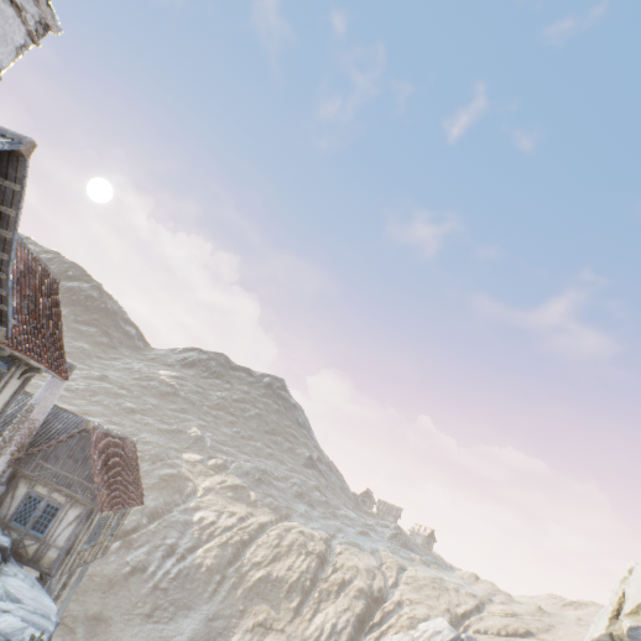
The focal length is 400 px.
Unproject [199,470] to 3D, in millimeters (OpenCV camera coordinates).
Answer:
(-20196, 25152, 63784)

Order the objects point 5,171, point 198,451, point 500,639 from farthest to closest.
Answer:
point 198,451 > point 500,639 > point 5,171

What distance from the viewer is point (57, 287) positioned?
1373cm

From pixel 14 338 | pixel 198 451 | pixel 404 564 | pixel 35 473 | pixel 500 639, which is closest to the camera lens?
pixel 14 338

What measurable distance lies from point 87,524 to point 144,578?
26156mm

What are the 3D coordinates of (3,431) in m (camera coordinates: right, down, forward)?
(-15.36, 5.39, 18.29)

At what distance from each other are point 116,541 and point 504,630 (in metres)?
43.8

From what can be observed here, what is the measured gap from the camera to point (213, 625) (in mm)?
34691

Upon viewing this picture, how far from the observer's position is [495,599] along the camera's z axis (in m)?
56.4

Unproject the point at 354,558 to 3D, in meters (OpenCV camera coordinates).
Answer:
(4.57, 33.13, 53.32)

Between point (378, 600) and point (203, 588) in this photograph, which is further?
point (378, 600)

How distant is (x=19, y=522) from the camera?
16141 millimetres

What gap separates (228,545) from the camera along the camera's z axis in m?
45.9

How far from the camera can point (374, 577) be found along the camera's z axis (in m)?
49.9

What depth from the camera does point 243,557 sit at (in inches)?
1802

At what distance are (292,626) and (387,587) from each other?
18.2m

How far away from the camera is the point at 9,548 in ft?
47.8

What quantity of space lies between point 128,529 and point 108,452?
1160 inches

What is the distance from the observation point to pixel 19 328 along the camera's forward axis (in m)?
10.5

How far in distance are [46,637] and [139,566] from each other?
3128 centimetres

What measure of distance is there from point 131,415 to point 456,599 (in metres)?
59.8

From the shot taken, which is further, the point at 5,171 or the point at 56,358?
the point at 56,358

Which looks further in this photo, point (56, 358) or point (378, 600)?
point (378, 600)
